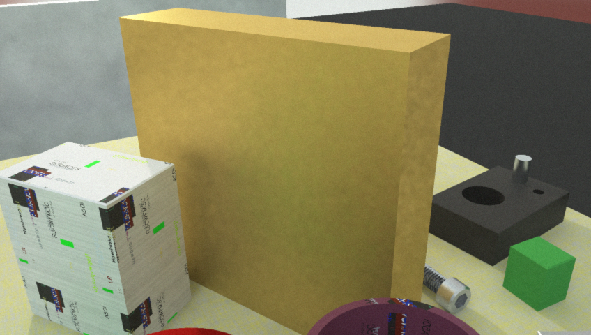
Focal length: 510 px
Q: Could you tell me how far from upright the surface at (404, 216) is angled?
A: 0 deg
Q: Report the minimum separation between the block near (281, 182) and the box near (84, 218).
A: 1.4 cm
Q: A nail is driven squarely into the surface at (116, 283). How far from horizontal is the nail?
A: 0 deg
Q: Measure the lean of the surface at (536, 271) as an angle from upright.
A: 0 deg
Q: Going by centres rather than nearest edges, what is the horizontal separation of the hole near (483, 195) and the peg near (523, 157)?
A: 4.5 cm
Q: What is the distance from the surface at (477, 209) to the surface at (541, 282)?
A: 7.8 cm
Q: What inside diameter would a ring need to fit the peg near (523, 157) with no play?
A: 1.2 cm
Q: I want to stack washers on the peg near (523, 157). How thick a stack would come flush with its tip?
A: 1.9 cm
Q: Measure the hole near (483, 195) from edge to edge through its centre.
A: 3.1 cm
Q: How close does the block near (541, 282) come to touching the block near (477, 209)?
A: 1.9 cm
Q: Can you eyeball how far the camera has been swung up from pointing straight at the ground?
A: 65 deg
